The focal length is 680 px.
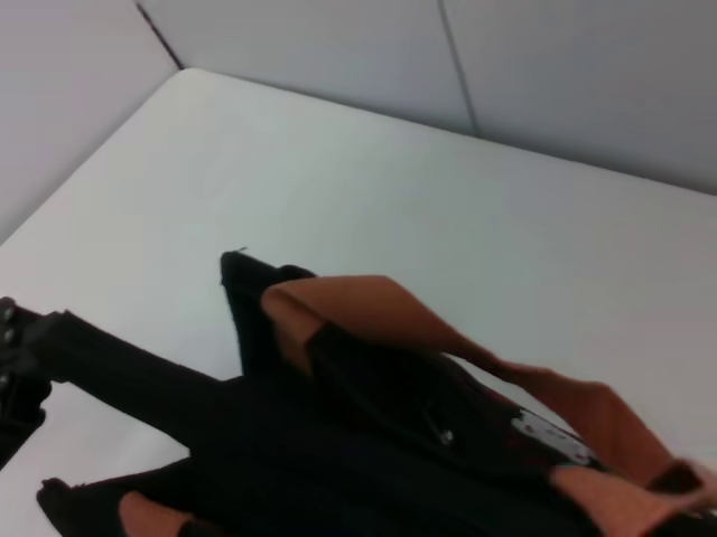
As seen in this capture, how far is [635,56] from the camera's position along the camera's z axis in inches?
16.22

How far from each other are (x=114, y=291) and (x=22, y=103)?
0.25 meters

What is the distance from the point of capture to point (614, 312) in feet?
1.38

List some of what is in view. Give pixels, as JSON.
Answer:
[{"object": "zipper", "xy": [447, 435]}]

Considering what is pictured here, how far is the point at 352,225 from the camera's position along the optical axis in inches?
21.31

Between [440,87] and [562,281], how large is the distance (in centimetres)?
20.3

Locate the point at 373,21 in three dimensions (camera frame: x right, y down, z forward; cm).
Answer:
(0.6, -19.8, 54.3)

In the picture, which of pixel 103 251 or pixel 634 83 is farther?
pixel 103 251

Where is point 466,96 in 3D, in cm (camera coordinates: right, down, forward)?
(8.0, -13.9, 54.3)

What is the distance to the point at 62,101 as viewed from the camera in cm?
73.0

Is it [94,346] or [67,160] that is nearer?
[94,346]

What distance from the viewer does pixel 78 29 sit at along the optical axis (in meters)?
0.72

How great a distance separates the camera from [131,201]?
2.177 ft

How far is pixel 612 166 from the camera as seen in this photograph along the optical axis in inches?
19.82

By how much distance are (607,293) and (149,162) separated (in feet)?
1.55

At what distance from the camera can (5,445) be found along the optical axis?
0.22 meters

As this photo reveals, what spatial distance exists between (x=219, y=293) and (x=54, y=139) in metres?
0.33

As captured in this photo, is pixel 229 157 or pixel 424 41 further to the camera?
pixel 229 157
